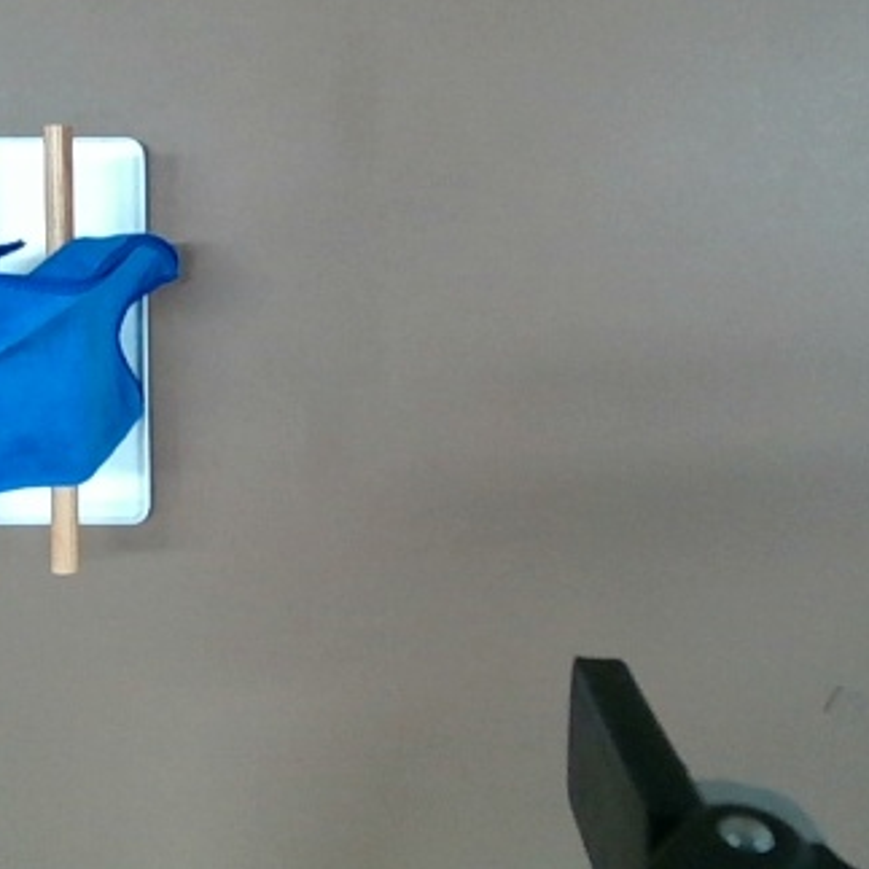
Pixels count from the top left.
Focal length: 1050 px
Compared with the jaws, the towel @ (22, 386) is off to the left.
The remaining forward travel before the fingers are even with the towel @ (22, 386) is 14 inches.
